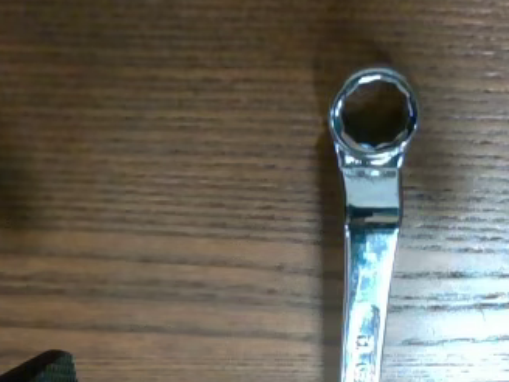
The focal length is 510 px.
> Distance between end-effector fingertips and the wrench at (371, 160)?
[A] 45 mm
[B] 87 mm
[A] 45 mm
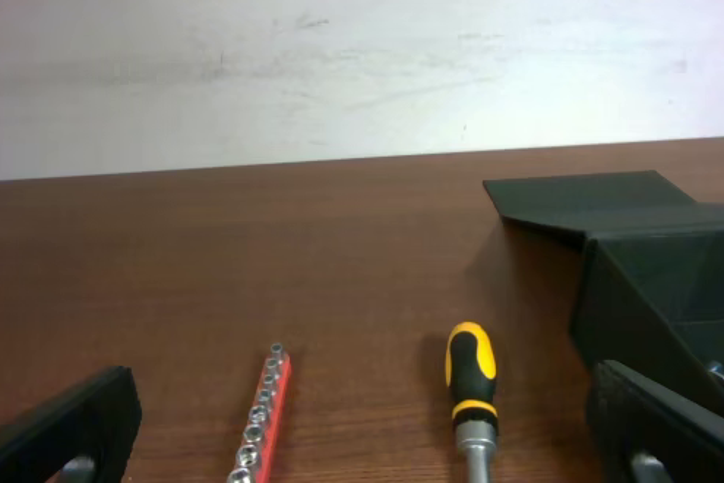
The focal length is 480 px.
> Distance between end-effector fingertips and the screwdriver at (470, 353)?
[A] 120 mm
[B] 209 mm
[B] 209 mm
